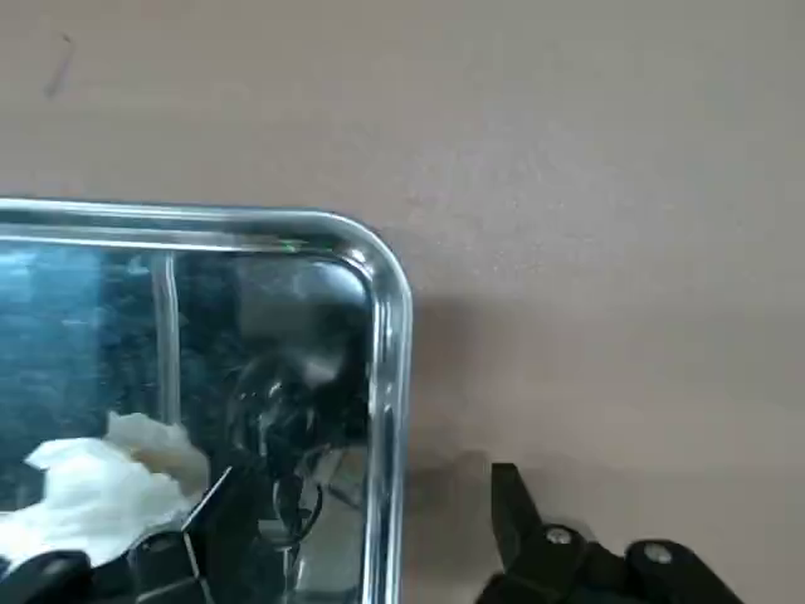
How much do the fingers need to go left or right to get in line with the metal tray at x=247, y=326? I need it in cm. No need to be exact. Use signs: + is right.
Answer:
-4
